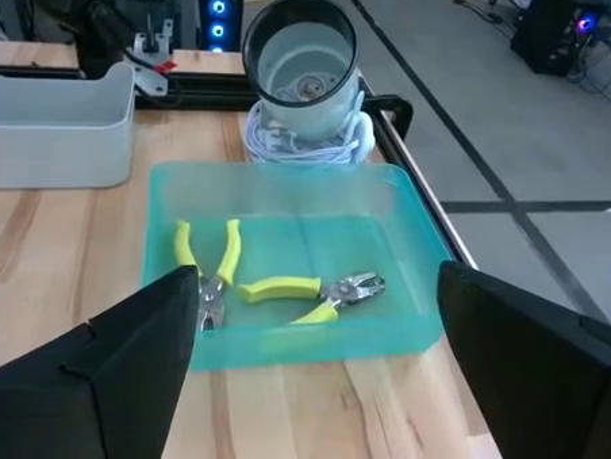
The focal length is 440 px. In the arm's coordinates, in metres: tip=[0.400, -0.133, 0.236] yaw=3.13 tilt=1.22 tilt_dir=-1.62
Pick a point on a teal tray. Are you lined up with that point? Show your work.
Teal tray: pixel (334, 220)
Going straight down, the gripper lands: below the picture
Error right in the picture ~ 0.068 m
Error up in the picture ~ 0.290 m
Picture right, in the arm's axes = (cos(yaw), sin(yaw)) = (cos(3.13), sin(3.13)) = (-1.000, 0.012)
Picture up, in the arm's axes = (-sin(yaw), cos(yaw)) = (-0.012, -1.000)
Move = error right * picture right + error up * picture up = 0.068 * (-1.000, 0.012) + 0.290 * (-0.012, -1.000) = (-0.071, -0.289) m
Goal = tip + move = (0.400, -0.133) + (-0.071, -0.289) = (0.329, -0.422) m
Length of the move = sqrt((-0.071)**2 + (-0.289)**2) = 0.298 m
Lined up (within 0.02 m)? 0.298 >= 0.02, so no
